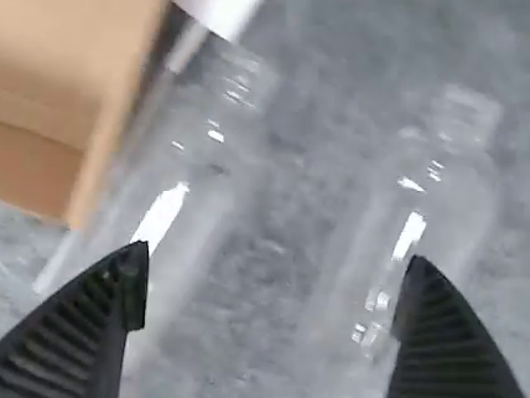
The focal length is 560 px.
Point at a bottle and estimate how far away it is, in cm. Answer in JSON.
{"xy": [426, 202], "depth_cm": 20.3}
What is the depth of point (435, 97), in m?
0.188
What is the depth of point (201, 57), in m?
0.184
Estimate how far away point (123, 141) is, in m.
0.195
